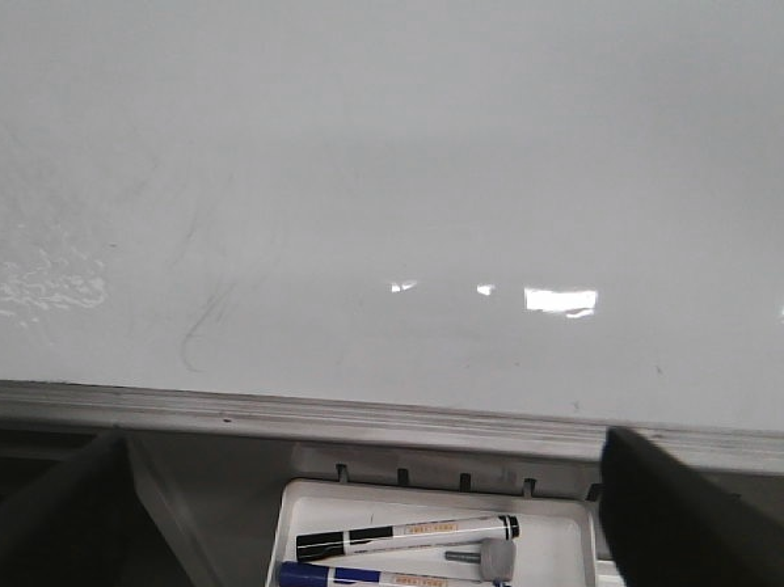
**Question:** How far must the end effector move forward until its tips are level with the whiteboard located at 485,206 in centimeters?
**Answer:** 17.6

**Question:** For a student exercise: find the displacement, in the gripper frame, from the fingertips to the small white tray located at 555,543. Report lengths in centimeters.
**Answer:** 11.8 to the right, 21.3 down and 22.4 forward

**Question:** What's the remaining forward stroke to the blue marker located at 313,577 in centimeters?
**Answer:** 21.1

